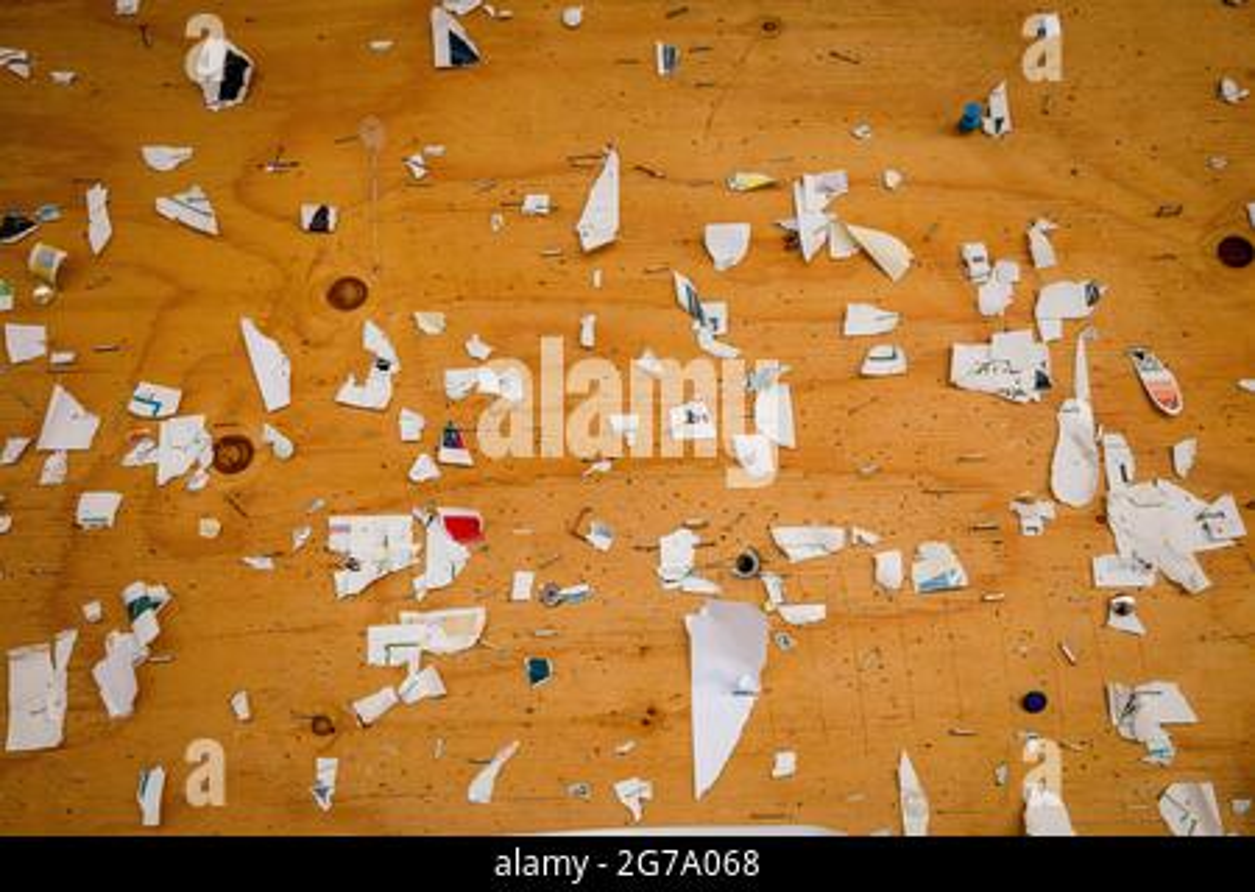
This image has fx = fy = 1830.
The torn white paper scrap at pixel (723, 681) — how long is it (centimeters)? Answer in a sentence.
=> A ruler laid along the torn white paper scrap at pixel (723, 681) would read about 9.5 cm.
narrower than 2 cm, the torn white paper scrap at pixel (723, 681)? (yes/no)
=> no
